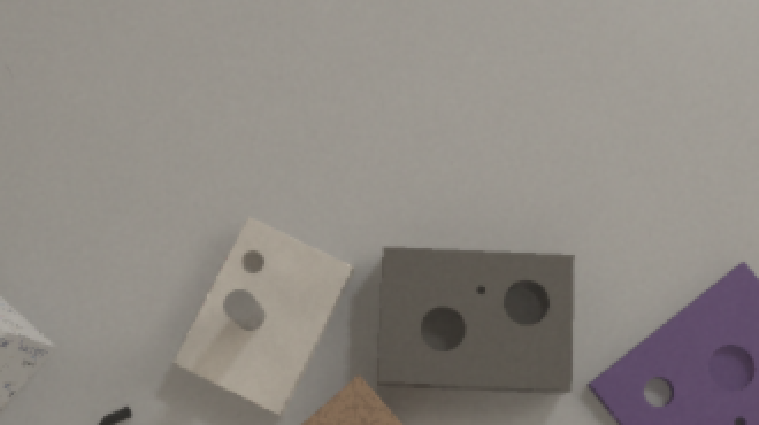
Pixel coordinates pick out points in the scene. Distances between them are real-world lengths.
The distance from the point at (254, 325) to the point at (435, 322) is 9.4 cm.
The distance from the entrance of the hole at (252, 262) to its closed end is 0.9 cm.
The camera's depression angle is 78 degrees.
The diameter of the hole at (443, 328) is 2.3 cm.
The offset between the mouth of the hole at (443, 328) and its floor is 1.4 cm.
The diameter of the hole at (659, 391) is 1.6 cm.
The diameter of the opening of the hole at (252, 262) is 1.2 cm.
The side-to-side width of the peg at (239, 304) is 1.5 cm.
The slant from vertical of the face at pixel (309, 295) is 90 degrees.
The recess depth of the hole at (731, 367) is 0.5 cm.
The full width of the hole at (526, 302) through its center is 2.3 cm.
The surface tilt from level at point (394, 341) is 0 degrees.
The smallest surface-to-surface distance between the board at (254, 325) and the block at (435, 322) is 1.5 cm.
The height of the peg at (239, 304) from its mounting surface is 4.4 cm.
